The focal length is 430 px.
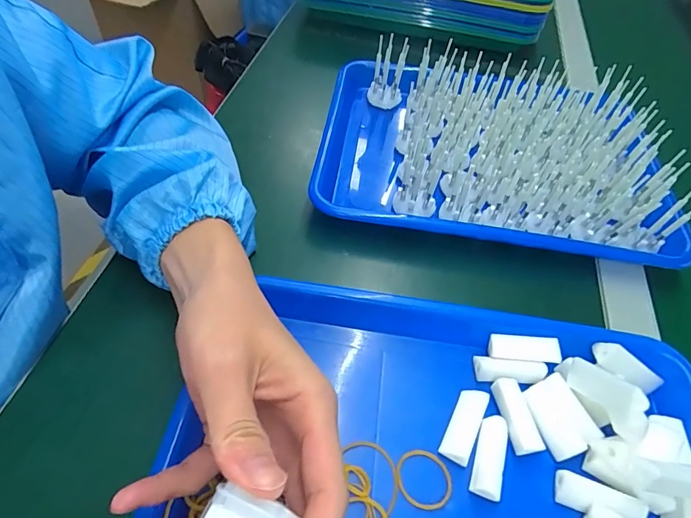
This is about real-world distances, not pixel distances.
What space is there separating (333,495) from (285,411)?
0.141 feet

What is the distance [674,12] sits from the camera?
3.358 feet

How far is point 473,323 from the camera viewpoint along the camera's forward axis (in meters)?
0.305

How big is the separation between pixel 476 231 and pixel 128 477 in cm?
32.9

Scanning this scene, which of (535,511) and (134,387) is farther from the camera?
(134,387)

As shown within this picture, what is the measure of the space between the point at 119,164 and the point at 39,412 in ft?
0.606

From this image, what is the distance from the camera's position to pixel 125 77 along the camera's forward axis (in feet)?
1.111

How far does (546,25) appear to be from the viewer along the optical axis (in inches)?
22.07

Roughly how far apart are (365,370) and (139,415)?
0.177 m

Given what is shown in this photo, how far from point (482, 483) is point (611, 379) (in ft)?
0.328

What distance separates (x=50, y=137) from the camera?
28.1 centimetres

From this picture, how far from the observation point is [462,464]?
0.855ft

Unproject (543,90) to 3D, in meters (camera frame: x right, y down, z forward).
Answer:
(0.202, -0.173, 0.439)

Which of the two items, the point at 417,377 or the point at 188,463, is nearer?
the point at 188,463

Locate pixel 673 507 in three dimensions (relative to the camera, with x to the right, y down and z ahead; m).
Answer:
(0.187, 0.142, 0.247)

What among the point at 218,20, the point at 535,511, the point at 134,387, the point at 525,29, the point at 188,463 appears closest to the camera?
the point at 188,463

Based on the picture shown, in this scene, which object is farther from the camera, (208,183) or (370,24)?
(370,24)

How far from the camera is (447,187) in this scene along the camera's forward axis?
40.8 centimetres

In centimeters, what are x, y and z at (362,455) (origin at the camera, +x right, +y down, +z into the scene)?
(1.0, 12.1, 26.2)

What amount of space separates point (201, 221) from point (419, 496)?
21.4 cm

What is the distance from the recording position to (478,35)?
0.578 m

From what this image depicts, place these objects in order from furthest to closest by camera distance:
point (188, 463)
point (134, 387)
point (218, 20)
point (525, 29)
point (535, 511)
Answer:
1. point (218, 20)
2. point (525, 29)
3. point (134, 387)
4. point (535, 511)
5. point (188, 463)

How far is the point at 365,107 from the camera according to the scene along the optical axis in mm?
494
